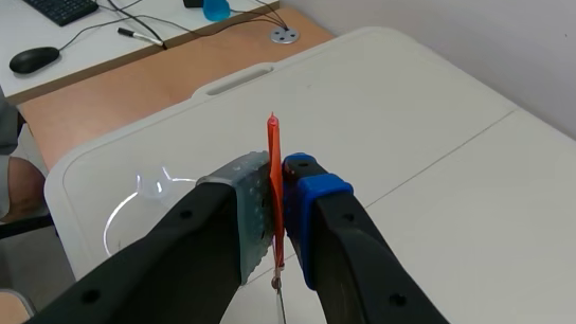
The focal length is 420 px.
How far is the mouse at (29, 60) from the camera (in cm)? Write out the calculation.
Physical span ≈ 10.1 cm
Opposite edges: (12, 69), (55, 48)
Span in pixels = sqrt((55 - 12)^2 + (69 - 48)^2) = 48 px
Distance = focal length * physical span / span in pixels = 420 * 10.1 / 48 = 88.4 cm
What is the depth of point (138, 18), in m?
1.060
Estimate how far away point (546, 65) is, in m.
0.620
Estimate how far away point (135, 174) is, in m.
0.469
